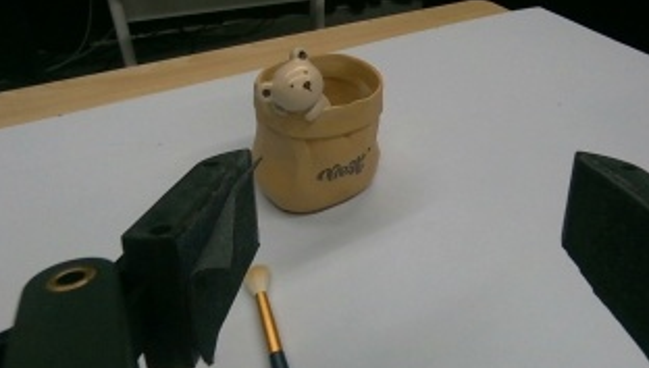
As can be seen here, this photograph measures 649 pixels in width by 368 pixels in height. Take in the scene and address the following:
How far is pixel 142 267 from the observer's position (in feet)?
0.23

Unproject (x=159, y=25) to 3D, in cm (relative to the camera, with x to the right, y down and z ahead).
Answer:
(-70.4, -67.9, 196.4)

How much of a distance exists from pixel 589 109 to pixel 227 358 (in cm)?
37.7

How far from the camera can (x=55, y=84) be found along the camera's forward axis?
450 mm

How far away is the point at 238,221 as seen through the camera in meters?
0.09

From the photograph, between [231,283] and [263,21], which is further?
[263,21]

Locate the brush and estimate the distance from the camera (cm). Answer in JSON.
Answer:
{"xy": [271, 335], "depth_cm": 22.8}

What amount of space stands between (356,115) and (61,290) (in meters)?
0.21

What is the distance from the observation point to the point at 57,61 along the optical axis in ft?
5.89

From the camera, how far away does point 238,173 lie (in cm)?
9.1

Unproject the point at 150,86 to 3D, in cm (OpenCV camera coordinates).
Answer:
(-16.7, -9.5, 44.9)

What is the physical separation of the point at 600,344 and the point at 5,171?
383 mm

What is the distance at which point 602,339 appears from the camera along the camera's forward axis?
0.23 m

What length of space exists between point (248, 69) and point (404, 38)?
0.18 meters

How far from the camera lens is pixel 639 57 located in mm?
486

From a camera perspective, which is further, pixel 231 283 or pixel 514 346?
pixel 514 346

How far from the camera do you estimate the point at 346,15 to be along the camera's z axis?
223.7cm
